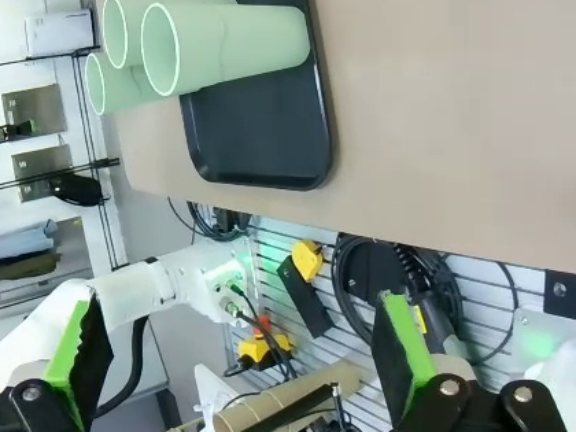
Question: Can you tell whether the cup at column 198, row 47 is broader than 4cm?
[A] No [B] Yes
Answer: [B]

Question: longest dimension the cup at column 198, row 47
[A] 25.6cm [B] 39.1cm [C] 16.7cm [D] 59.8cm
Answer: [C]

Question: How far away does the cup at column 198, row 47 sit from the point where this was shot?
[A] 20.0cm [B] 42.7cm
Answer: [B]

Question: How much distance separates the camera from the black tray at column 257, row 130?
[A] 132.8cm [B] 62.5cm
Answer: [B]

